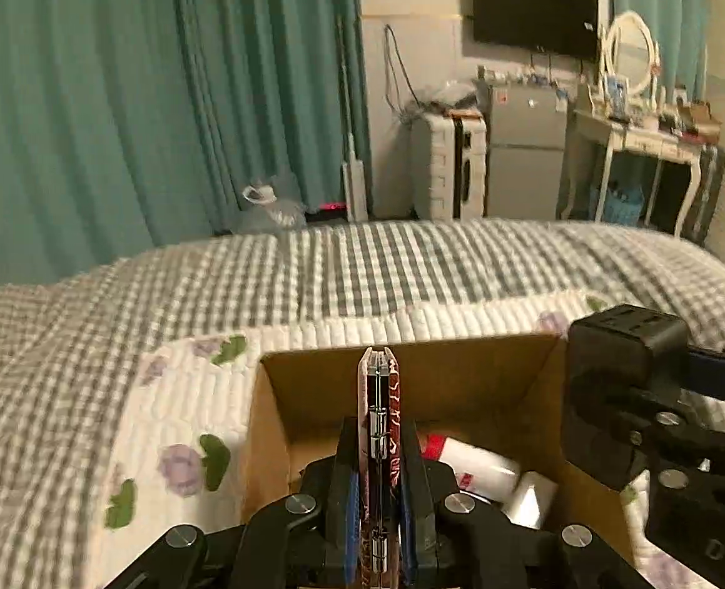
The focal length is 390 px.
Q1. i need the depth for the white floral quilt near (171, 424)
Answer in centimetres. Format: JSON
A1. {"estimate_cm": 30.7}

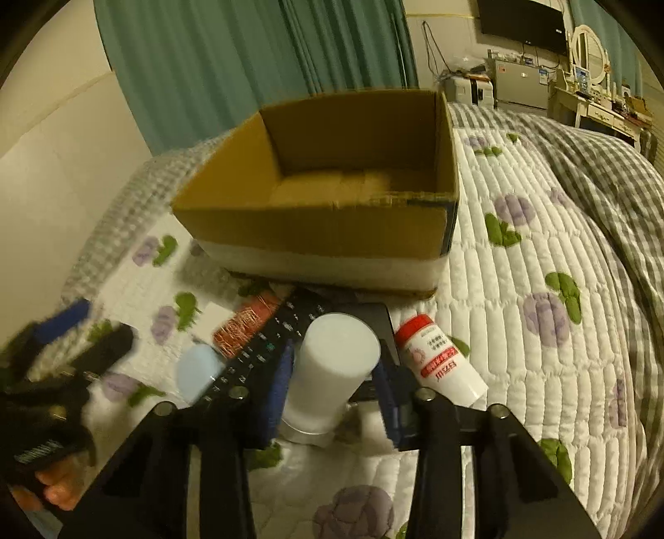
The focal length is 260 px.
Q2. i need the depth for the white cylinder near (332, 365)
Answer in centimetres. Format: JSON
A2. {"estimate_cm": 9.8}

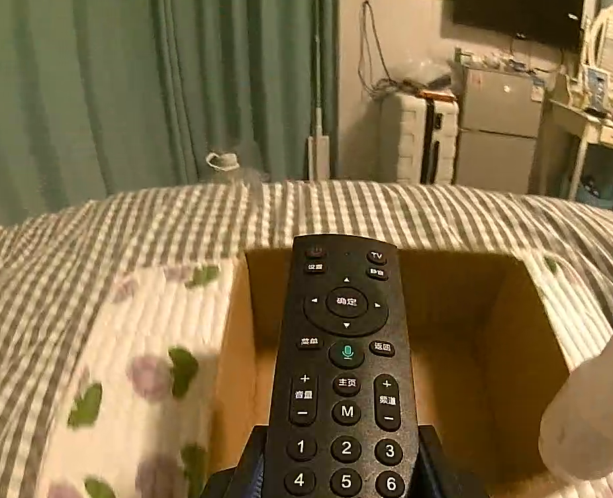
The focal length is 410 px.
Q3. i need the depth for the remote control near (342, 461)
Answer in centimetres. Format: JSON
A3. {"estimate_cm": 9.0}

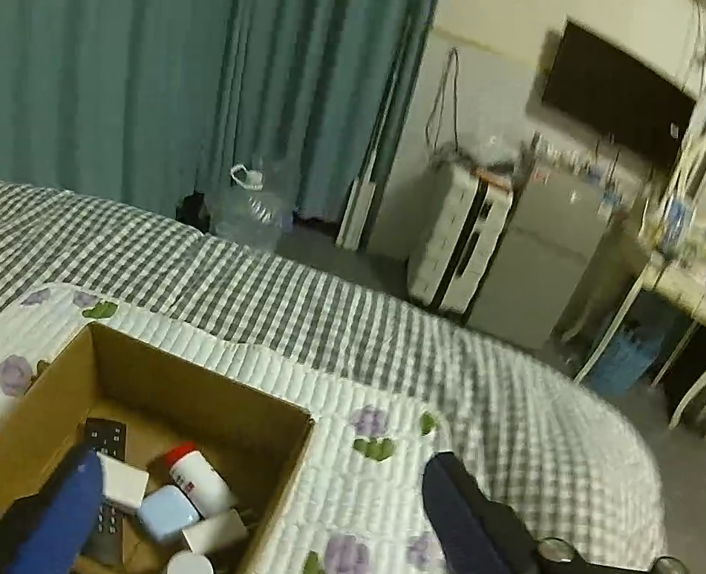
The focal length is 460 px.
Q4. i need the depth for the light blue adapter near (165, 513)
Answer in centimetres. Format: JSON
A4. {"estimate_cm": 33.7}

